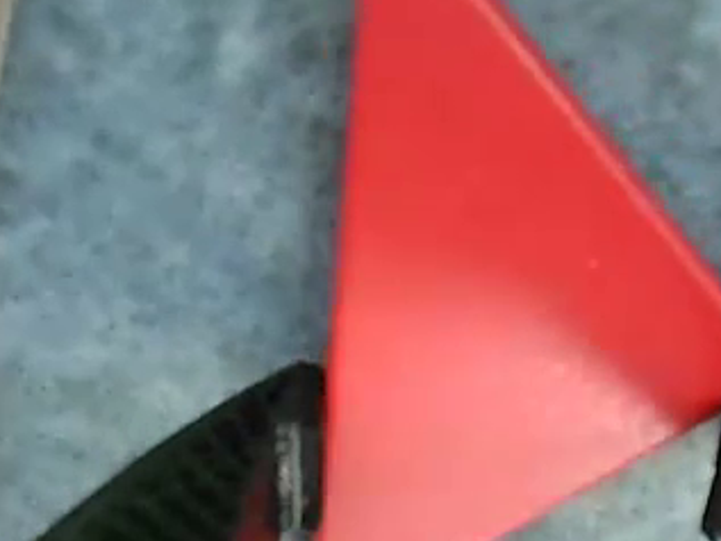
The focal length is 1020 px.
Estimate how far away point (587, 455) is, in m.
0.114
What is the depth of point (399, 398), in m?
0.111
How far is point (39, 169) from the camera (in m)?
0.112
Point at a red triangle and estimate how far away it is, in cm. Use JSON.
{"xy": [533, 328], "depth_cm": 10.7}
